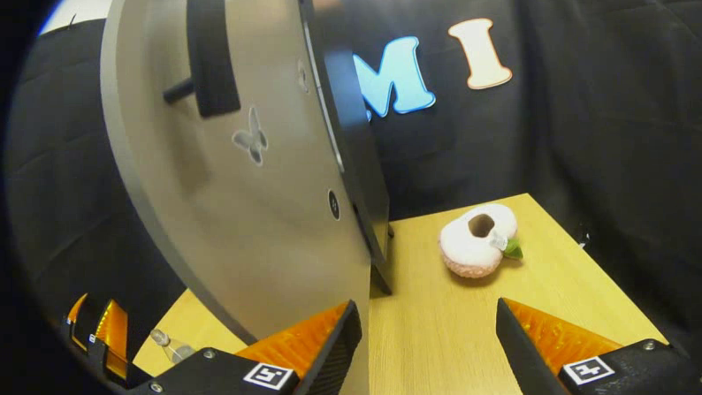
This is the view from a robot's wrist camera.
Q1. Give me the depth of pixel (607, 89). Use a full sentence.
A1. The distance between the camera and pixel (607, 89) comes out to 472 mm.

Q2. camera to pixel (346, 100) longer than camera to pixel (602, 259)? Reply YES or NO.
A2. NO

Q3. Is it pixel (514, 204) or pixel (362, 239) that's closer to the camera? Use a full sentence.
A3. Looking at pixel (514, 204) and pixel (362, 239), the camera sits closer to pixel (362, 239).

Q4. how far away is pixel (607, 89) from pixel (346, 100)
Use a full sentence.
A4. The distance of pixel (346, 100) from pixel (607, 89) is about 700 mm.

